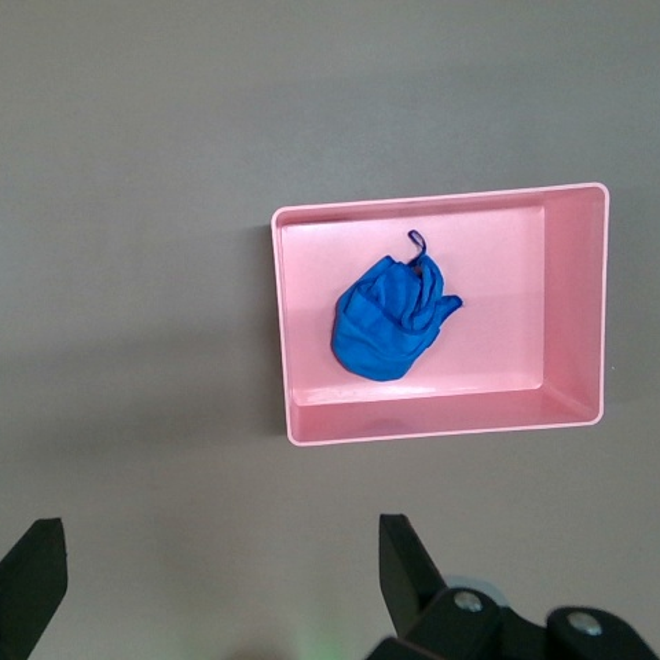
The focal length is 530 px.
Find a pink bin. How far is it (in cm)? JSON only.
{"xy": [512, 363], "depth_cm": 63.1}
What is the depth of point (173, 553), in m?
0.682
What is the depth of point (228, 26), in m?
0.576
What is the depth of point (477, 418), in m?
0.572
